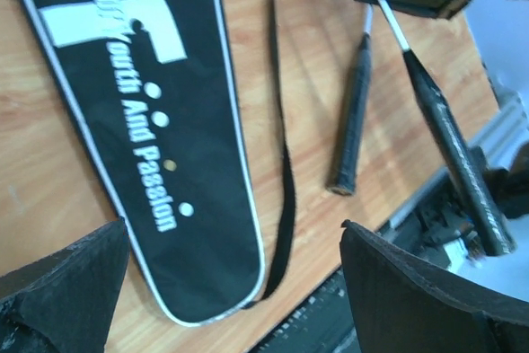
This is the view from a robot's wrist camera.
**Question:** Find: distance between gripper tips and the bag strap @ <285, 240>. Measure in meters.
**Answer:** That's about 0.242 meters.

